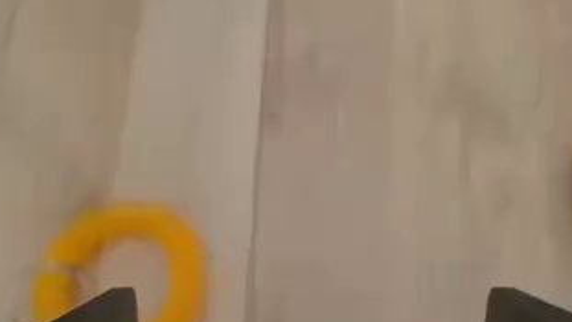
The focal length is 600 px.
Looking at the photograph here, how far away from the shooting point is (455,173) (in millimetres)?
195

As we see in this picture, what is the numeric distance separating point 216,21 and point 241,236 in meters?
0.08

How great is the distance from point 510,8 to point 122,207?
154 millimetres

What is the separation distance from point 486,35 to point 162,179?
0.407 feet

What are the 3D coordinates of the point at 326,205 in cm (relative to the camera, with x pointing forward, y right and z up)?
(19.0, 1.3, -1.4)

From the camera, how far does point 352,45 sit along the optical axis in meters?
0.21

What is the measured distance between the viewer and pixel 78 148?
0.20 metres

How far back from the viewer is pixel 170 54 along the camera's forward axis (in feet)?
0.70

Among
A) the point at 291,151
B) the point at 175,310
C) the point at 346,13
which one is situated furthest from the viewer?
the point at 346,13

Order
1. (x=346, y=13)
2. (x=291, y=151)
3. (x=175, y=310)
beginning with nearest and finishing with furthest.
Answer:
(x=175, y=310) < (x=291, y=151) < (x=346, y=13)

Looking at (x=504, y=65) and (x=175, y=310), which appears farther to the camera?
(x=504, y=65)

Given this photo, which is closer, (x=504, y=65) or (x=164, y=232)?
(x=164, y=232)

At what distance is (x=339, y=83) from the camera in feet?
0.69

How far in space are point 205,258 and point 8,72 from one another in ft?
0.33

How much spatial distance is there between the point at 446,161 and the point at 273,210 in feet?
0.19

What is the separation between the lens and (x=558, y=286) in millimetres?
180

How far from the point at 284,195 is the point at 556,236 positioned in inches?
3.37

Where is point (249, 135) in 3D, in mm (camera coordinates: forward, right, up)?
(200, -13, 8)

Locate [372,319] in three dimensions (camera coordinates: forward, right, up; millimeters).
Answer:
(175, 26, -47)

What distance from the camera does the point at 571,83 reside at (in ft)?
0.69

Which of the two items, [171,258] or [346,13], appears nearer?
[171,258]

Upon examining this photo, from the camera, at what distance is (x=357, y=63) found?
212 millimetres

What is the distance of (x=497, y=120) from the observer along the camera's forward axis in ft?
0.67
